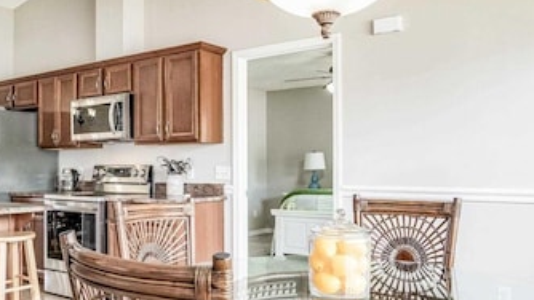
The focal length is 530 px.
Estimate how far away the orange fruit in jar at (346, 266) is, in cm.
176.1
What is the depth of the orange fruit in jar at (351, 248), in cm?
174.8
